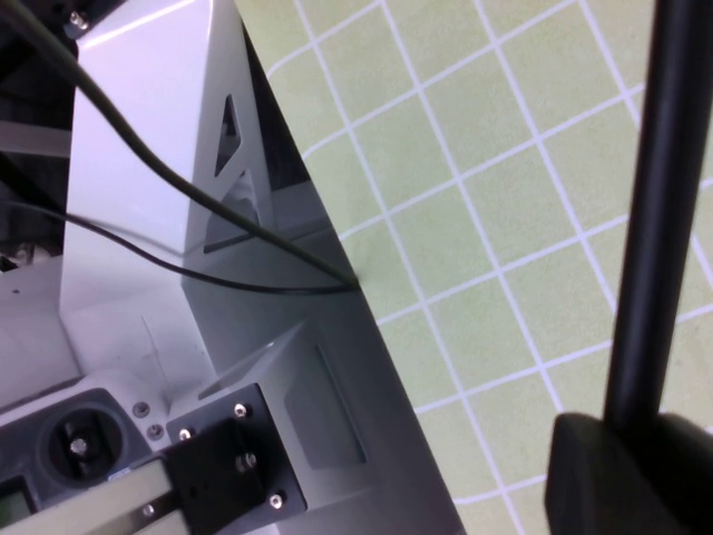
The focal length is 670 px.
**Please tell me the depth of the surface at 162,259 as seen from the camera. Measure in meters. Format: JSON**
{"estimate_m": 0.493}

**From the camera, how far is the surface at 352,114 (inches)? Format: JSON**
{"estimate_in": 13.1}

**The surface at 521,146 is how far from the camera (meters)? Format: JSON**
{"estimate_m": 0.304}

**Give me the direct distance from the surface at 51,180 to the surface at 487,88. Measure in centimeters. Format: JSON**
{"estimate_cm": 133.4}

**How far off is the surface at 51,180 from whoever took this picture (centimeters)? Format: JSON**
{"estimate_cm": 144.0}

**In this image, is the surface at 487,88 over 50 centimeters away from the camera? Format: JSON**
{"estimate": false}

